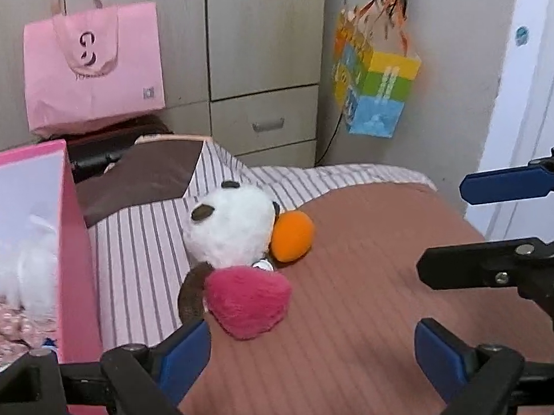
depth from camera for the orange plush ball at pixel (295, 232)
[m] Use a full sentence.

The orange plush ball at pixel (295, 232) lies at roughly 0.369 m from the camera.

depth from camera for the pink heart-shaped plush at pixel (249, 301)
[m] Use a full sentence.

The pink heart-shaped plush at pixel (249, 301) lies at roughly 0.299 m from the camera.

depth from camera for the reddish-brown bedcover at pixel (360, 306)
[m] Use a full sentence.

The reddish-brown bedcover at pixel (360, 306) lies at roughly 0.345 m from the camera.

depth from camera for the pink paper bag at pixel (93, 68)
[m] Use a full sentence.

The pink paper bag at pixel (93, 68) lies at roughly 0.780 m from the camera.

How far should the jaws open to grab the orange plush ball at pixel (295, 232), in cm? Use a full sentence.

A grasp on the orange plush ball at pixel (295, 232) requires a jaw opening of about 3.7 cm.

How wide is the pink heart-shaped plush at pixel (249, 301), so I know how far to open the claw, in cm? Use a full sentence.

The pink heart-shaped plush at pixel (249, 301) is approximately 6.4 cm in width.

